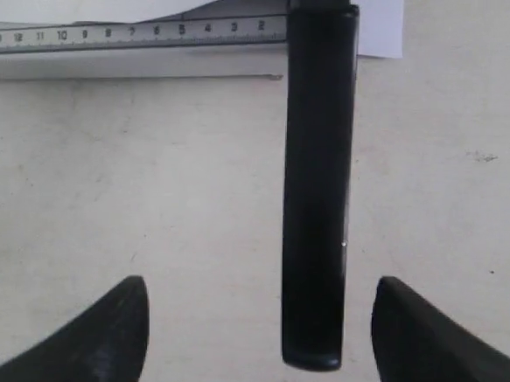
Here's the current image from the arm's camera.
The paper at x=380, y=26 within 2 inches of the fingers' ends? no
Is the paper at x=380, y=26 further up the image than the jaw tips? yes
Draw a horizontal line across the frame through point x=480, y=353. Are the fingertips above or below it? above
